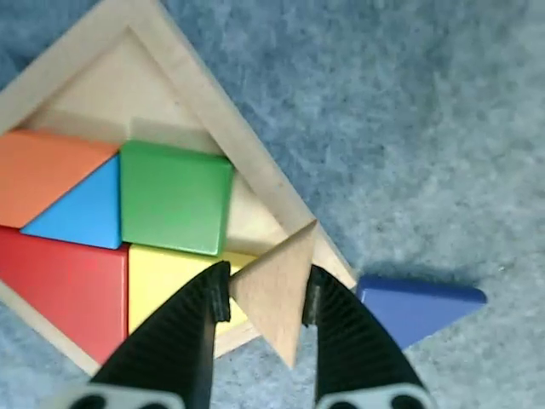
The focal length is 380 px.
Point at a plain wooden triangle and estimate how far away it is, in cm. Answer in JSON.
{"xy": [278, 285], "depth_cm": 11.0}
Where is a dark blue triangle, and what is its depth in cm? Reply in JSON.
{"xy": [419, 306], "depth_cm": 14.6}
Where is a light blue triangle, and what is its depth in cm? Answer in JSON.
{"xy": [82, 215], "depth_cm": 13.2}
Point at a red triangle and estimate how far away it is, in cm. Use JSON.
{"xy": [60, 280], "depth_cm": 14.3}
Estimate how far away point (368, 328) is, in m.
0.09
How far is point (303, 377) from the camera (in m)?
0.17
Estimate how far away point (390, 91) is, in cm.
12.2
